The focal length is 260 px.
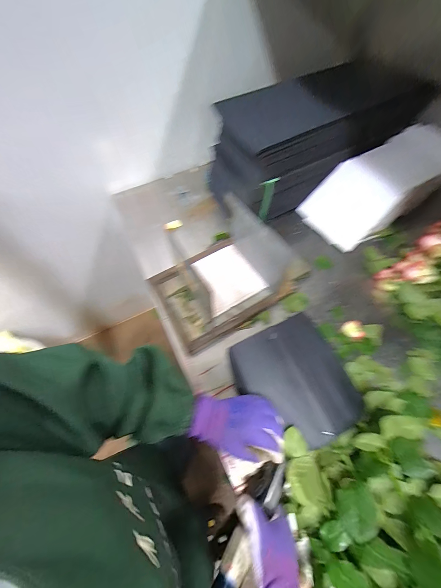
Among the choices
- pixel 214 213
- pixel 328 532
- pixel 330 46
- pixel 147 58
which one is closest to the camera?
pixel 328 532

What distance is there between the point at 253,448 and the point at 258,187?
1.764 ft

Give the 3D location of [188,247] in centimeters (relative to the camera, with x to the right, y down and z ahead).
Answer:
(-9.7, -14.1, 77.4)

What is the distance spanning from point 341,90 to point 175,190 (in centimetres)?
56.0

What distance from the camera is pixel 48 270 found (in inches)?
37.81

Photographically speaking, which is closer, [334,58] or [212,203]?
[212,203]

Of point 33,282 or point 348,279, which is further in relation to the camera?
point 33,282

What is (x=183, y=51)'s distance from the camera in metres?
0.620

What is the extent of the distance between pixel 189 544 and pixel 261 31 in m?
1.320

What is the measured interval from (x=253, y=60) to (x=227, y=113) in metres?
0.370

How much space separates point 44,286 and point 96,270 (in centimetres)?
21.1

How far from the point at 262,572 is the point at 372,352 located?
0.413 metres

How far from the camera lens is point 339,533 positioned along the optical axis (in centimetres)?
33.5

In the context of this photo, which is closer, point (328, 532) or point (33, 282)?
point (328, 532)

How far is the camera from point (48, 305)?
1052 mm

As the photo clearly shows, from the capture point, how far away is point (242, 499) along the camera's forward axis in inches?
13.97

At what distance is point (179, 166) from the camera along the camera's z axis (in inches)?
39.31

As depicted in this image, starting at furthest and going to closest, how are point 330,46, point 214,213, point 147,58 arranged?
1. point 330,46
2. point 214,213
3. point 147,58

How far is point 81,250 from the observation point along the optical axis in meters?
0.924

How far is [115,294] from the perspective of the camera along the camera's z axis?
1104mm

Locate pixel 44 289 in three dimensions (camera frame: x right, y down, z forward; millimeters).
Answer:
(-694, -19, 1005)

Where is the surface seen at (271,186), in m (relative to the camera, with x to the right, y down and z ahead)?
(0.124, -0.261, 0.618)

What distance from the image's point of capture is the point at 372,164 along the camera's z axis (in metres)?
0.685
